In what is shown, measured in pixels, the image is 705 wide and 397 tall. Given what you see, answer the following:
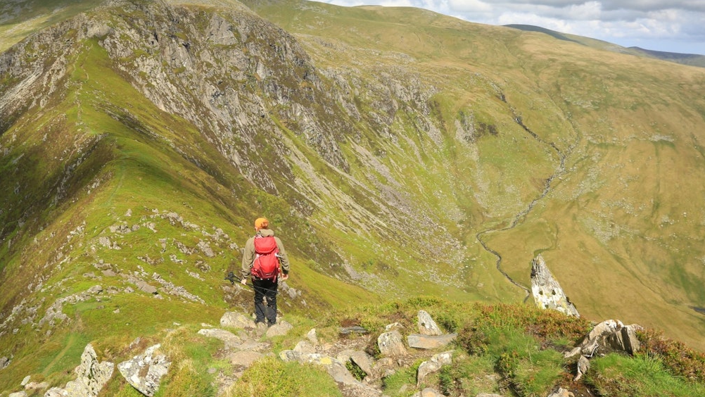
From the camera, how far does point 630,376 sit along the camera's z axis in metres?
11.6

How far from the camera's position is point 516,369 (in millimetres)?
13471

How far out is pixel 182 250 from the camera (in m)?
52.6

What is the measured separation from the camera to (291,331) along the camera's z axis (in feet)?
63.2

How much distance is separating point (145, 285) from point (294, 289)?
27.7m

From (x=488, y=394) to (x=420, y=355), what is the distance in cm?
365

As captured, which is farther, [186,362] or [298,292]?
[298,292]

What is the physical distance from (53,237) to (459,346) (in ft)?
192

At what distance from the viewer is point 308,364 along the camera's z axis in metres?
15.1

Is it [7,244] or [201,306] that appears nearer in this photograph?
[201,306]

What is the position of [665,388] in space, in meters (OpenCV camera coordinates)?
(7.95, 4.88, 10.99)

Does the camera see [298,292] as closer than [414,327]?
No

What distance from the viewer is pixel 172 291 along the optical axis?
45432 mm

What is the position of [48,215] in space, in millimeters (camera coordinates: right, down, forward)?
(-49128, 2848, 65991)

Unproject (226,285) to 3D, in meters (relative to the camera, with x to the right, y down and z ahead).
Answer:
(-15.89, 10.99, 51.78)

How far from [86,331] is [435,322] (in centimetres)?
2993

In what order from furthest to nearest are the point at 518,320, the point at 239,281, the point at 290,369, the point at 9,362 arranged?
1. the point at 9,362
2. the point at 239,281
3. the point at 518,320
4. the point at 290,369

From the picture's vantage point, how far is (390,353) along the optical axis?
16644 millimetres

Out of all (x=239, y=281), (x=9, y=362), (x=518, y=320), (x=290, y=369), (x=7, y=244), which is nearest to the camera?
(x=290, y=369)

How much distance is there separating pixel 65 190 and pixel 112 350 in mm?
62610

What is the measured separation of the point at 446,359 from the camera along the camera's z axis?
50.0 ft

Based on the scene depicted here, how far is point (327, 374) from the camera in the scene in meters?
14.7

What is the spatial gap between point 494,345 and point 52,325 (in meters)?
39.0
